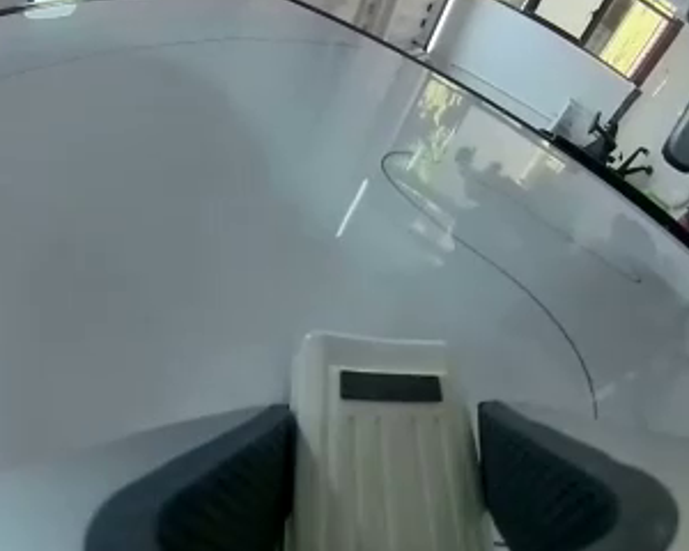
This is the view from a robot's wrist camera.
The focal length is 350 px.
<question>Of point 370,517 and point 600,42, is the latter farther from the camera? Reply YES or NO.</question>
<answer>YES</answer>
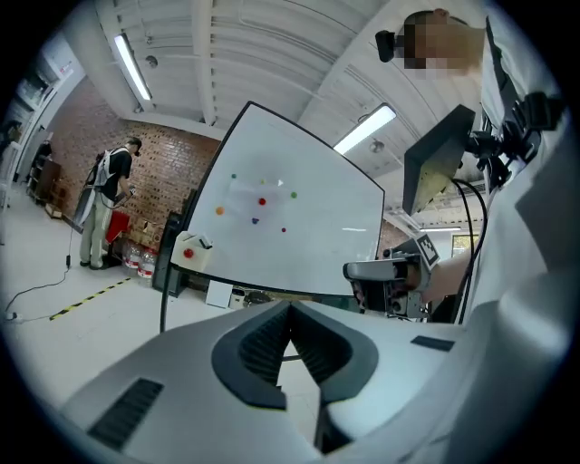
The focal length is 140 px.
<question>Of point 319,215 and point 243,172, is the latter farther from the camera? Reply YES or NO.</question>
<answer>NO</answer>
